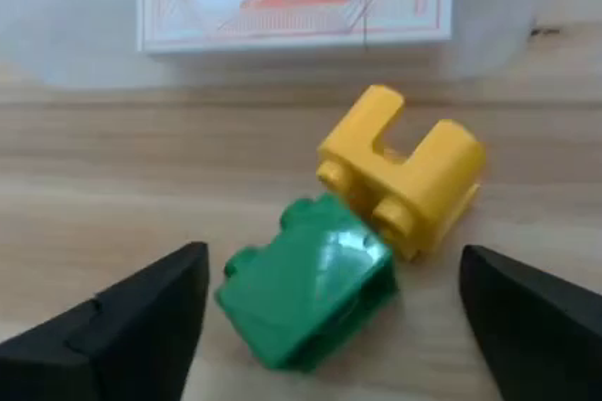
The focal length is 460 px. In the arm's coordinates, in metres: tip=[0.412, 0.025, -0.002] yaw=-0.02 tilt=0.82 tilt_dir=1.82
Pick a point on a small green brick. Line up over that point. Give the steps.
Small green brick: pixel (308, 282)
Where the gripper would land: (337, 261)
Gap right in the picture ≈ -0.002 m
Gap up in the picture ≈ -0.009 m
Picture right, in the arm's axes = (cos(yaw), sin(yaw)) = (cos(-0.02), sin(-0.02)) = (1.000, -0.020)
Picture up, in the arm's axes = (-sin(yaw), cos(yaw)) = (0.020, 1.000)
Move = gap right × picture right + gap up × picture up = -0.002 × (1.000, -0.020) + (-0.009) × (0.020, 1.000) = (-0.002, -0.009) m
Goal = tip + move = (0.412, 0.025) + (-0.002, -0.009) = (0.410, 0.016) m
Length of the move = √((-0.002)² + (-0.009)²) = 0.009 m
Already lined up (within 0.02 m)? 0.009 < 0.02, so yes
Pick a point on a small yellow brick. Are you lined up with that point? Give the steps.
Small yellow brick: pixel (408, 174)
Where the gripper would land: (337, 261)
Gap right in the picture ≈ 0.019 m
Gap up in the picture ≈ 0.011 m
Picture right, in the arm's axes = (cos(yaw), sin(yaw)) = (cos(-0.02), sin(-0.02)) = (1.000, -0.020)
Picture up, in the arm's axes = (-sin(yaw), cos(yaw)) = (0.020, 1.000)
Move = gap right × picture right + gap up × picture up = 0.019 × (1.000, -0.020) + 0.011 × (0.020, 1.000) = (0.019, 0.011) m
Goal = tip + move = (0.412, 0.025) + (0.019, 0.011) = (0.431, 0.036) m
Length of the move = √(0.019² + 0.011²) = 0.022 m
Lined up (within 0.02 m)? 0.022 ≥ 0.02, so no
